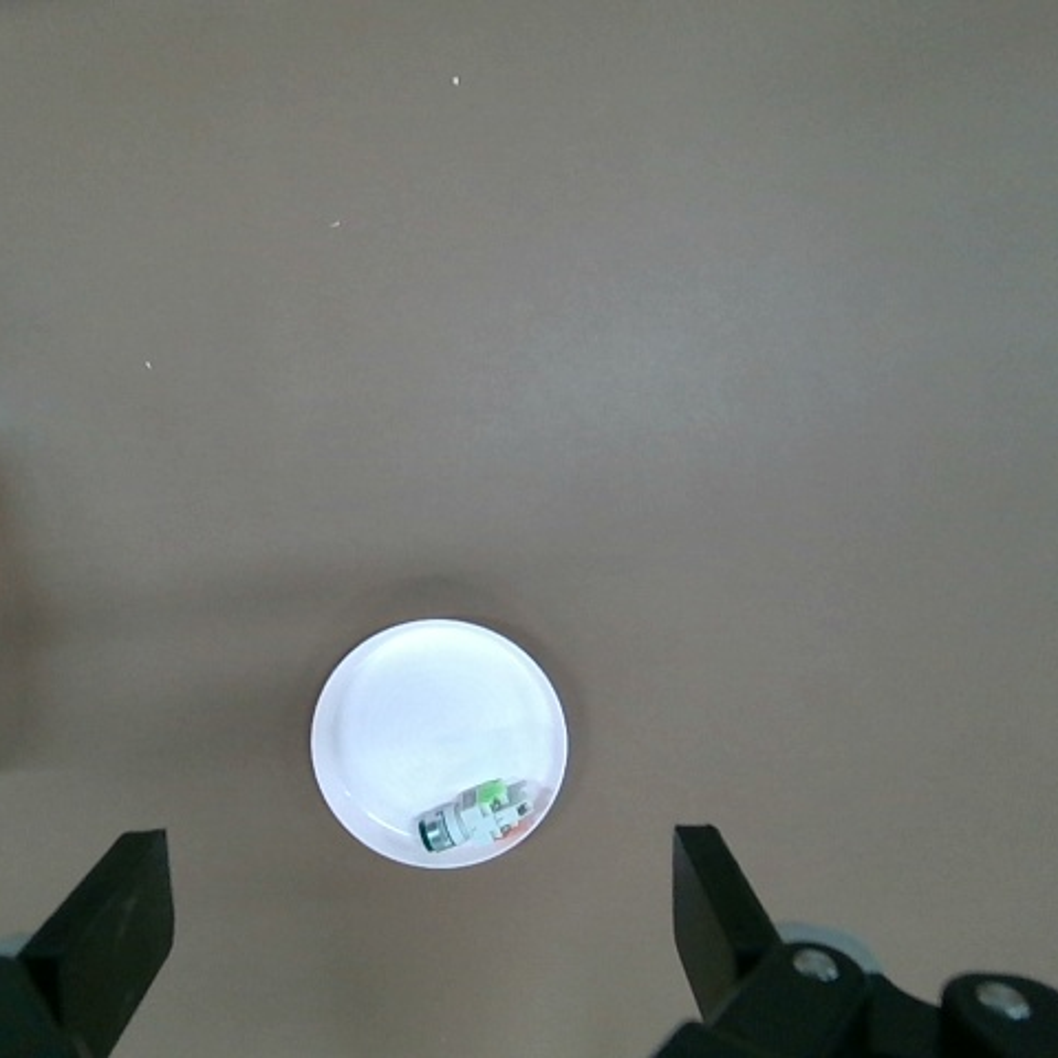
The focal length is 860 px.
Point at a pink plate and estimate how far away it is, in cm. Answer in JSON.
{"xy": [408, 728], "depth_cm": 61.7}
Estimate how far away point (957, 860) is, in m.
0.625
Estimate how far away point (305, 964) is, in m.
0.643
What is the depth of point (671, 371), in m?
0.599
